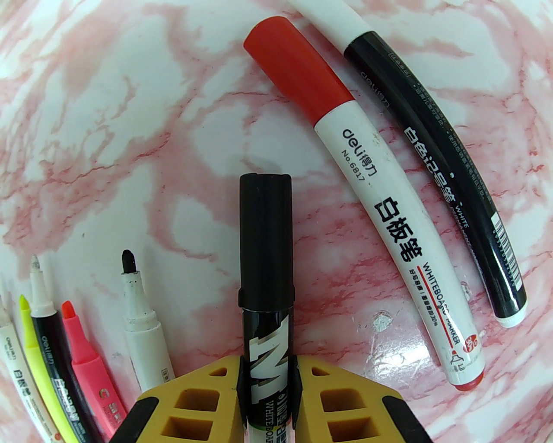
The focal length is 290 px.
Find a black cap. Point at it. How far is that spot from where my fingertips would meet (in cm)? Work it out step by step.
Where the fingertips would meet: at (253, 357), depth ≈ 9.2 cm
Black cap: at (265, 194), depth ≈ 7.8 cm
Forward = object depth - fingertip depth = 7.8 - 9.2 = -1.4 cm
Right of the fingertips ≈ 0.5 cm
Down from the fingertips ≈ -5.3 cm
Total distance = √(forward² + right² + down²) = √((-1.4)² + 0.5² + (-5.3)²) = 5.5 cm
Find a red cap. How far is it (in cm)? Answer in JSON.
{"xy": [279, 48], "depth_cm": 7.6}
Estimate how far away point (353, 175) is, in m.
0.08
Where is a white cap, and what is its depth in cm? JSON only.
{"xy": [333, 17], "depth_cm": 7.4}
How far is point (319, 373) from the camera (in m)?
0.08
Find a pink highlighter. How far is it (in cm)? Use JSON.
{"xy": [89, 368], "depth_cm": 9.2}
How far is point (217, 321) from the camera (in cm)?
9.4
